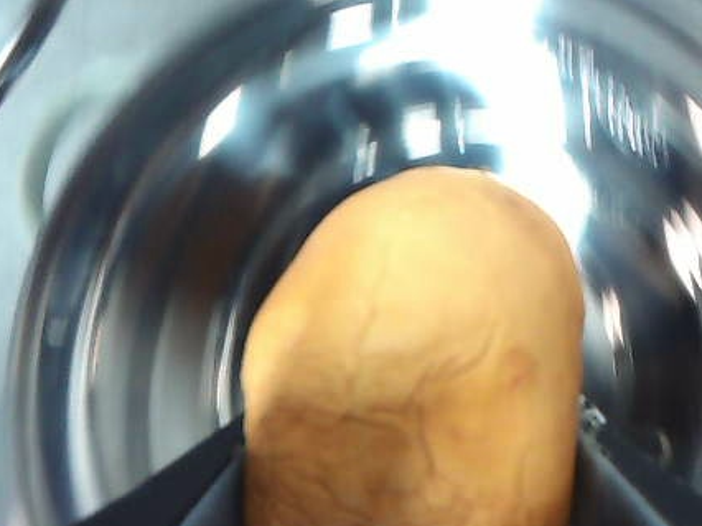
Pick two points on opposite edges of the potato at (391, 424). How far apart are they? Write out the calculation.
Physical size ~ 4.8 cm
Endpoints: (244, 424), (579, 424)
Size in the image = 579 - 244 = 335 px
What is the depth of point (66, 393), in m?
0.23
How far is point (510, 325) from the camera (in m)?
0.10
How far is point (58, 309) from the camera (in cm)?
23.4
